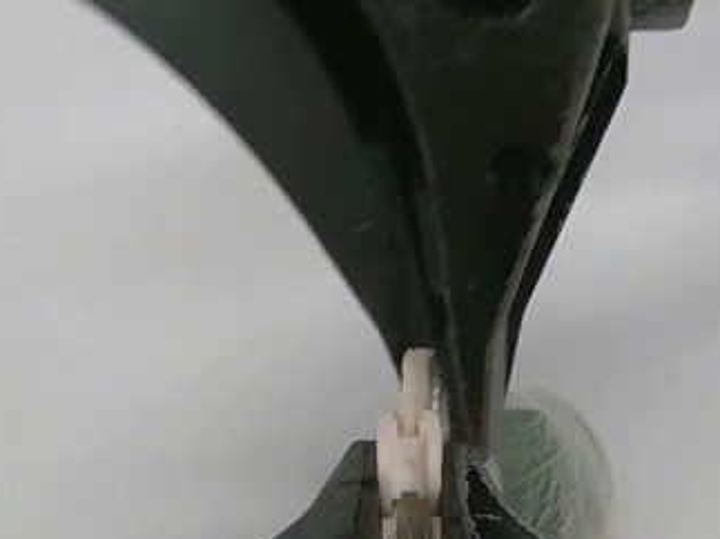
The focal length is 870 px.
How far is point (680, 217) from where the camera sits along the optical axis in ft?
1.36

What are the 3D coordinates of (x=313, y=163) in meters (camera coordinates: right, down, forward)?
(-0.006, -0.013, 0.114)

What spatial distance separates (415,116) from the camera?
0.10 metres

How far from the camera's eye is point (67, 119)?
0.55 meters

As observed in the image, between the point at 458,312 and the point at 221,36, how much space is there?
0.193ft

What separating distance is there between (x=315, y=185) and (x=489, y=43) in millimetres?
40

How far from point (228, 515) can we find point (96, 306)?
0.15 meters

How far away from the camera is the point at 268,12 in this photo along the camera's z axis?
8.6 cm

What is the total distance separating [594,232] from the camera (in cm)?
42.3

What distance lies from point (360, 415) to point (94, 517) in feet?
0.48

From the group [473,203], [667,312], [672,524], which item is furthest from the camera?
[667,312]

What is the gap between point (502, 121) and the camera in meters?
0.10

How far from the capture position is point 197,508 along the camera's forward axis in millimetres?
427

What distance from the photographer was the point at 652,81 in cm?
44.6

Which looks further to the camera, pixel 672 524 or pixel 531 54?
pixel 672 524

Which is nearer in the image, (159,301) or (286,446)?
(286,446)

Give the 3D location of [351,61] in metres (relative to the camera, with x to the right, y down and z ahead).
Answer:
(-0.001, -0.023, 0.099)
